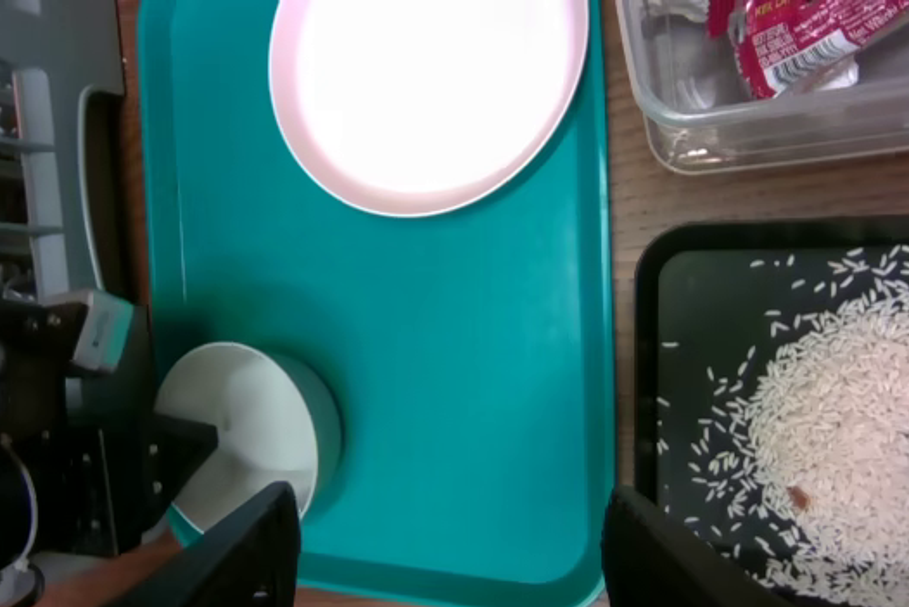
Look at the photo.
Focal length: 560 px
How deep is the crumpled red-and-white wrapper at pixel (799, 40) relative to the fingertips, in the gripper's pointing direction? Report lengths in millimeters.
169 millimeters

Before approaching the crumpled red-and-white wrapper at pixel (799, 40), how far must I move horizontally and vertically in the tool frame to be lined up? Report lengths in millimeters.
right 135 millimeters, then up 76 millimeters

